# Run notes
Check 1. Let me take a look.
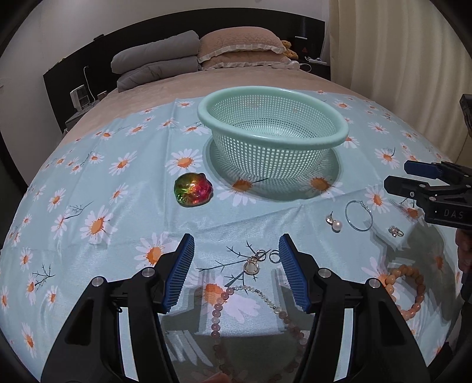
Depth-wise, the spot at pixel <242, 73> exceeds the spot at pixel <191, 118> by 0.457 m.
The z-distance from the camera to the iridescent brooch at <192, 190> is 0.200 m.
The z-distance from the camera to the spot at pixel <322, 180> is 0.229 m.
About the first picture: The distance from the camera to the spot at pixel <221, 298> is 0.135 m.
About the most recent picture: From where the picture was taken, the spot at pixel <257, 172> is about 0.219 m away.
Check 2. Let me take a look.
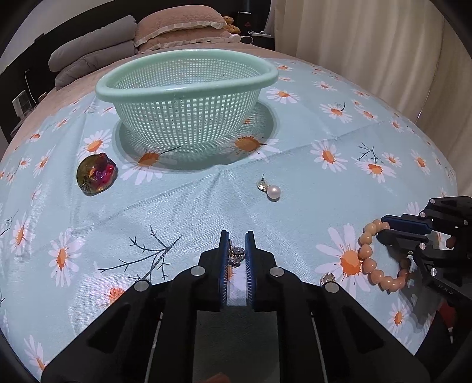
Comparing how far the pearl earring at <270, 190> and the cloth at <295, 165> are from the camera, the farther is the cloth.
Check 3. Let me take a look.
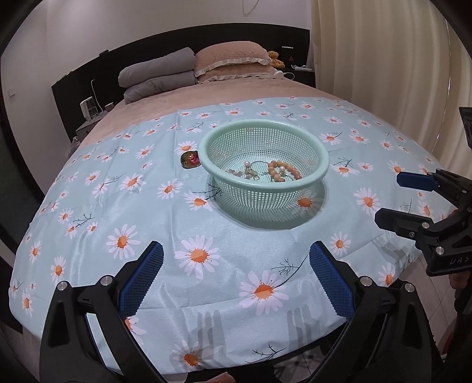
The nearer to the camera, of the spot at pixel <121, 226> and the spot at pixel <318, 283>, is the spot at pixel <318, 283>.
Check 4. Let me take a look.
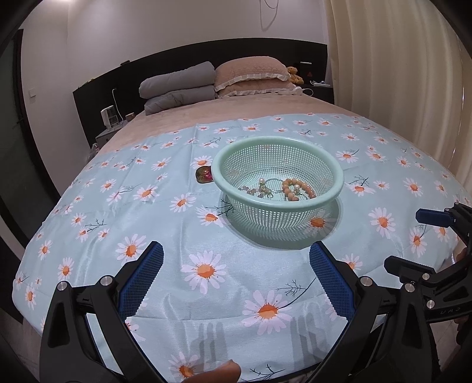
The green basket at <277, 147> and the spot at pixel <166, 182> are 0.254 m apart.
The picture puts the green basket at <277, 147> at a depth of 0.357 m.
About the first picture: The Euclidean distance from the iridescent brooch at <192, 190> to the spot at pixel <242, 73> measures 0.902 m.
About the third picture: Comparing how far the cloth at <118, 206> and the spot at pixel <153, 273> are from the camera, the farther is the cloth at <118, 206>.
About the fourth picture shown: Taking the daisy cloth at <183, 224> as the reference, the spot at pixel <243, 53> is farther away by 1.133 m.
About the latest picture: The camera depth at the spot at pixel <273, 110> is 0.794 m.
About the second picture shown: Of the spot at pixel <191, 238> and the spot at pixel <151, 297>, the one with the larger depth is the spot at pixel <191, 238>.
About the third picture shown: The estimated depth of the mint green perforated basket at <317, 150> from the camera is 0.281 m.
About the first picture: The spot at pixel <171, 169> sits 0.252 m from the camera.
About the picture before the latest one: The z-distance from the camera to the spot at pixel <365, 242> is 0.223 m.
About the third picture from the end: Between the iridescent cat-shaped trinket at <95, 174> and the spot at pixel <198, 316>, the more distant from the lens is the iridescent cat-shaped trinket at <95, 174>.
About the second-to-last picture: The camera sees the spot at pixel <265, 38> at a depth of 1.380 m.
